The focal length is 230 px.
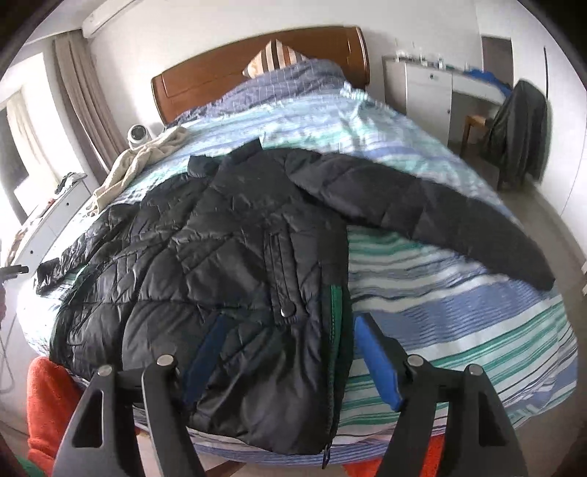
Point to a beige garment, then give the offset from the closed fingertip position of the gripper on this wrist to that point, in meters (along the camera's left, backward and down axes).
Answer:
[139,165], offset (0.620, -0.601, -0.400)

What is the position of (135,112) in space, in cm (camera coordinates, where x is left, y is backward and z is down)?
(154.4, -153.7, -141.5)

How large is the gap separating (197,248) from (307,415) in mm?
230

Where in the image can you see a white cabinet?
[429, 95]

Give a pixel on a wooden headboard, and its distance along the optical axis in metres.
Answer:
(229, 66), 1.242 metres

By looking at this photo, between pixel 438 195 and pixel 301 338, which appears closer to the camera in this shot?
pixel 301 338

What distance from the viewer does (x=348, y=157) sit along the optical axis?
38.6cm

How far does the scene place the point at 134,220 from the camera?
16.99 inches

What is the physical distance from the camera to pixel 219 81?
132.9 centimetres

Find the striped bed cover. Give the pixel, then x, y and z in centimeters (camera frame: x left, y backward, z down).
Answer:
(458,312), at (-17.5, -18.1, 6.1)

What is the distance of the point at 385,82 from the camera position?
1.346m

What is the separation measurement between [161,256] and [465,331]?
38.0 cm

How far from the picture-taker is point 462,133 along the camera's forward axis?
1.230m

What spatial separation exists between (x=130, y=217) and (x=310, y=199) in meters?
0.431

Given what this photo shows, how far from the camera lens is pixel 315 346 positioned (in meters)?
0.161

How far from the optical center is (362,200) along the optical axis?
0.297m

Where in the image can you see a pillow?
(274, 55)

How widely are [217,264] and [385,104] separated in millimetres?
1985

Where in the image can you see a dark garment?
[521, 136]

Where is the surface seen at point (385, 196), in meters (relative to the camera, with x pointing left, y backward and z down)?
(-0.139, -0.299, -0.083)

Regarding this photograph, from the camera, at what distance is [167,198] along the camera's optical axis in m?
0.454

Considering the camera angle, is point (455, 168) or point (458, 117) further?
point (458, 117)

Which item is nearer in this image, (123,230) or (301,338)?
(301,338)
